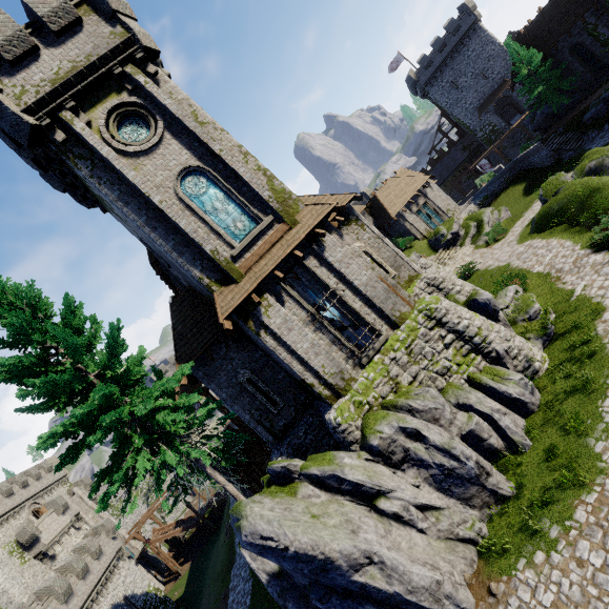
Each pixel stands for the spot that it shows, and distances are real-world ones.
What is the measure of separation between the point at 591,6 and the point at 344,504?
147 ft

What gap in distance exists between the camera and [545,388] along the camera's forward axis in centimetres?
1305

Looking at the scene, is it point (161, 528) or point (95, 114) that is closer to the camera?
point (95, 114)

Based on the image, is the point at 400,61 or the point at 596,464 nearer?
the point at 596,464

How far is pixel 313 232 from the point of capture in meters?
14.5

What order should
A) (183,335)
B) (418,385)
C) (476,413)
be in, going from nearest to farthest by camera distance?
(476,413), (418,385), (183,335)

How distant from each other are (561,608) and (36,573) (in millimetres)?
48248

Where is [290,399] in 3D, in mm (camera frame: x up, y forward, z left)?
(-4606, 16356, 694)

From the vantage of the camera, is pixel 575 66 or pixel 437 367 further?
pixel 575 66

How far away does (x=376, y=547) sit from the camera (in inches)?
389

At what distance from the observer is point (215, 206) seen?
564 inches

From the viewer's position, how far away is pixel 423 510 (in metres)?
11.2

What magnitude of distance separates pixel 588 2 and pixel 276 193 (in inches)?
1471

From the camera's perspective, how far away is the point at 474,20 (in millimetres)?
48776

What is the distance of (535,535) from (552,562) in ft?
2.33

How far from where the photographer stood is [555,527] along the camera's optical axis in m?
9.34

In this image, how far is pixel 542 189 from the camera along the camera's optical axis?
2461 cm

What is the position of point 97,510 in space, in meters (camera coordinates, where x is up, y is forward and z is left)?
(-6.17, 9.83, 6.22)

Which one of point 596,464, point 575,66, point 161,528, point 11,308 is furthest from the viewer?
point 161,528

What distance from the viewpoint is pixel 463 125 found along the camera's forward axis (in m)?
54.9

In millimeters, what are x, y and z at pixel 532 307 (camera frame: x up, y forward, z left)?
(-143, 15938, -10497)

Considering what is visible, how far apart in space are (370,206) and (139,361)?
33.2m

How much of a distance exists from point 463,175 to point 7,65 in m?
57.9
